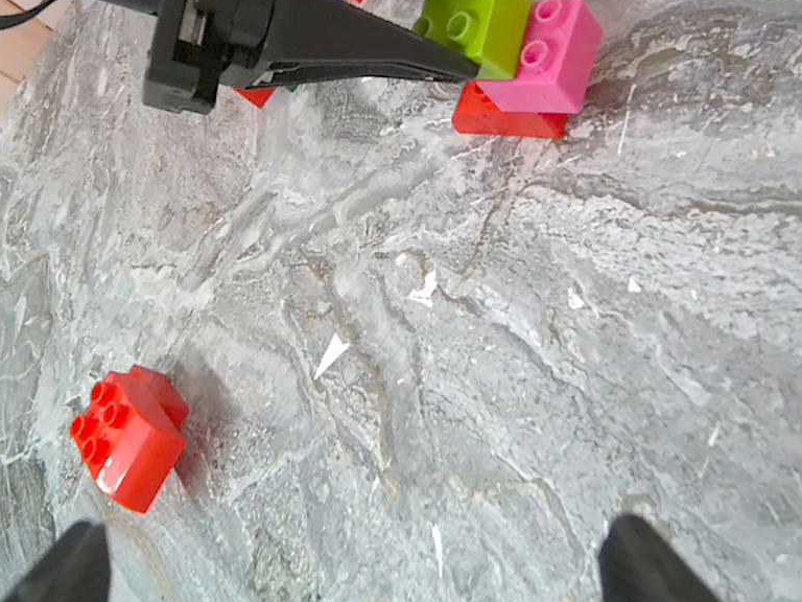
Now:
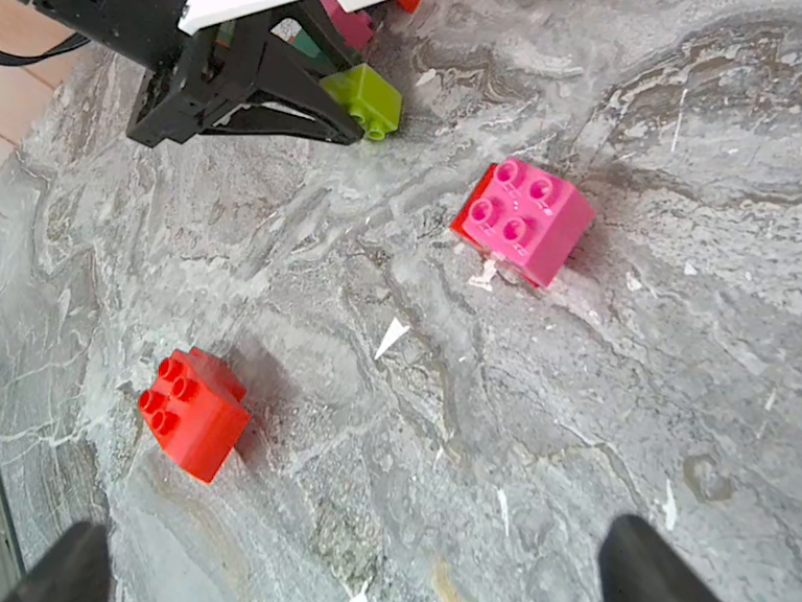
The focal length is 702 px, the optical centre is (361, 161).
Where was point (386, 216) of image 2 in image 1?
[330, 224]
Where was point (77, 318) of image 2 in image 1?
[32, 328]
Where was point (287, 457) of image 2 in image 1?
[226, 483]
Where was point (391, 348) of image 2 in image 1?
[330, 367]
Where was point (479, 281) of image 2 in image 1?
[420, 296]
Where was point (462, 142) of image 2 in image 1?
[406, 143]
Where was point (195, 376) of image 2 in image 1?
[129, 400]
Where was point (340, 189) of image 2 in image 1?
[286, 193]
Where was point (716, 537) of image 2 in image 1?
hidden
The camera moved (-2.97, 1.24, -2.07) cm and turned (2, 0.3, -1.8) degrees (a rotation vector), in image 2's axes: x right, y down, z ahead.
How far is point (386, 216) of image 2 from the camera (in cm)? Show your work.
Match in image 1: (330, 224)
Lens distortion: small
Without the rotation = (330, 224) rotated by (-2, -0.3, 1.8) degrees = (324, 248)
Disparity in x = 324 − 386 = -62 px
Pixels from centre = 324 − 361 = -37 px
Depth = (focal length × move right − pixels from centre × move ahead) ÷ disparity = (702 × (-2.97) − (-37) × (-2.07)) ÷ (-62) = (-2084.94 − 76.59) ÷ (-62) = -2161.53 ÷ (-62) = 34.9 cm
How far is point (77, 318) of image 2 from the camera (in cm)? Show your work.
Match in image 1: (32, 328)
Lens distortion: small, but non-square pixels can throw off triangulation
Estimated depth ≈ 48.2 cm
